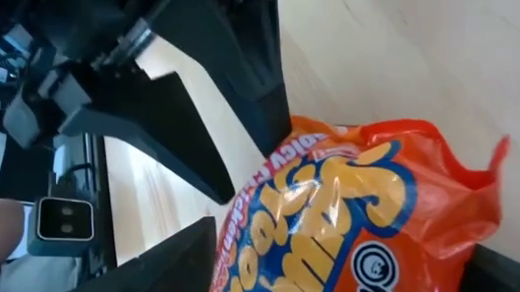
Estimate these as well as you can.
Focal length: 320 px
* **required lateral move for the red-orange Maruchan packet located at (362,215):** Right.
